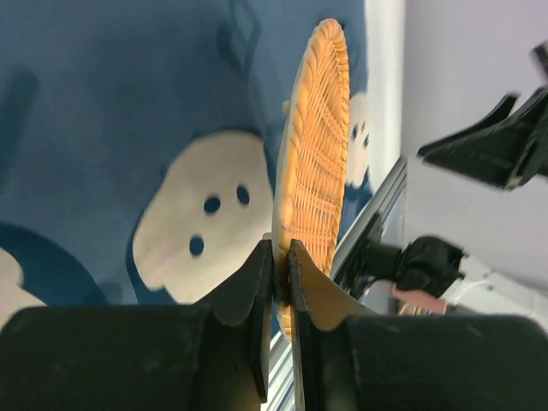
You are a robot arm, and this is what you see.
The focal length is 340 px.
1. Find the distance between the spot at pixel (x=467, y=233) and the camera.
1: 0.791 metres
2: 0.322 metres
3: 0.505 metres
1
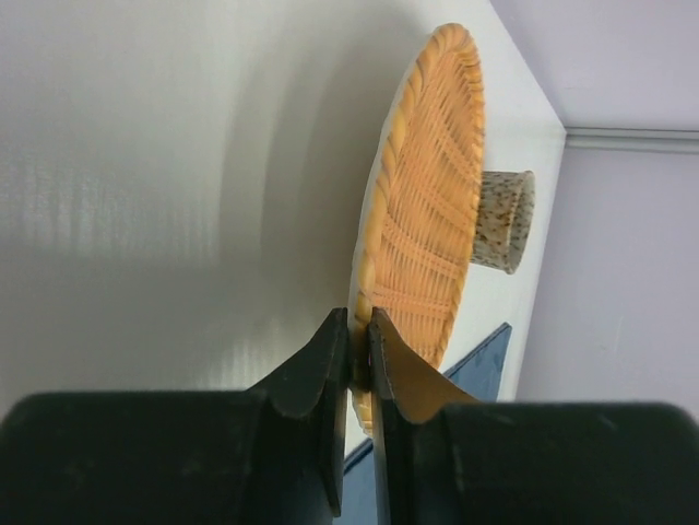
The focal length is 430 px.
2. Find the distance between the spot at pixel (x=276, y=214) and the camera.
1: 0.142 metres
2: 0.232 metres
1
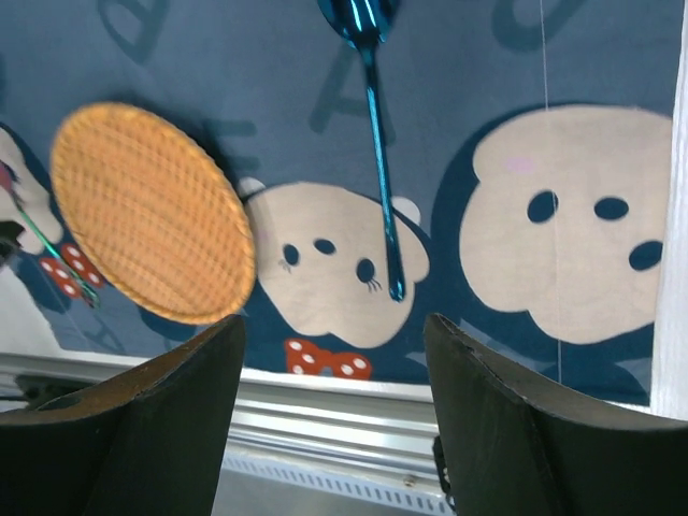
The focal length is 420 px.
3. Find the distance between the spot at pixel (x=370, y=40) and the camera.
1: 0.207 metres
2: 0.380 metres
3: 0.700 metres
1
